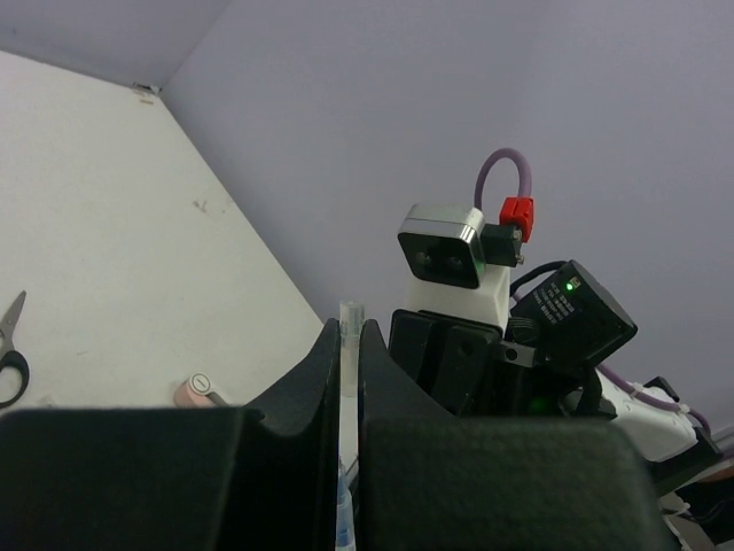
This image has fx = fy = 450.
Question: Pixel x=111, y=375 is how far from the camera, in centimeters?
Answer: 41.5

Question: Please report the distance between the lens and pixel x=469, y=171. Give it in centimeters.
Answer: 70.4

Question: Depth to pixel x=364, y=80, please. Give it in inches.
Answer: 28.9

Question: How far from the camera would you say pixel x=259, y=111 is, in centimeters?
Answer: 80.0

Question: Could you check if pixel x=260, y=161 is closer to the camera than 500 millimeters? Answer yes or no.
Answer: no

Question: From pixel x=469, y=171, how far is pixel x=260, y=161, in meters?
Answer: 0.375

